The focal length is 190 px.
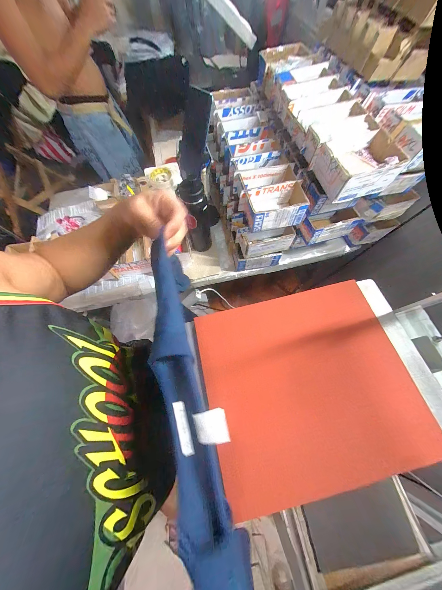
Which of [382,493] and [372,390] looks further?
[382,493]

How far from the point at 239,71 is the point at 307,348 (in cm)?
193.9

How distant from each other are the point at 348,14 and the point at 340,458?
117.7 centimetres

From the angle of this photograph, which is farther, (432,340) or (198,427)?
(432,340)

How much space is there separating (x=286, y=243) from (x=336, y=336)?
29.9cm

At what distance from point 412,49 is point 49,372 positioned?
1003mm

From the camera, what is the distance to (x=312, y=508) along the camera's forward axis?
0.540 meters

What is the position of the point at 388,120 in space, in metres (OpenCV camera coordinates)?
(0.454, -0.472, 0.505)

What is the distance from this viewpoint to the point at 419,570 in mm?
345

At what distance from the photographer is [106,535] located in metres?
0.167

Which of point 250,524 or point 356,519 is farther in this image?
point 250,524

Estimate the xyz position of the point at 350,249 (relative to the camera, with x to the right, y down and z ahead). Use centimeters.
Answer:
(49.9, -17.5, 72.1)

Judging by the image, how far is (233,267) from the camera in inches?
26.67

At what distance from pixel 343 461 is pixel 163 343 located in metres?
0.443

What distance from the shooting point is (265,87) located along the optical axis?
0.632m

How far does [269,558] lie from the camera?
0.914 meters

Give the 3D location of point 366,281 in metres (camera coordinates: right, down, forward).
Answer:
(0.405, -0.037, 0.520)

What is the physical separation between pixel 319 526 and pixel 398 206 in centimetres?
96.1

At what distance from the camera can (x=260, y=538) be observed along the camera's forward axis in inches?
37.04

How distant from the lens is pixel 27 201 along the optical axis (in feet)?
5.194

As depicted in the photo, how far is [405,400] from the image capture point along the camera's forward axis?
0.406 metres

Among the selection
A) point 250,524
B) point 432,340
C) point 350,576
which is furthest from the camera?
point 250,524

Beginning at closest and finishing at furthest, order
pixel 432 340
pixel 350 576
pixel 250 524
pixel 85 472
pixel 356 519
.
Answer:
pixel 85 472 < pixel 350 576 < pixel 356 519 < pixel 432 340 < pixel 250 524
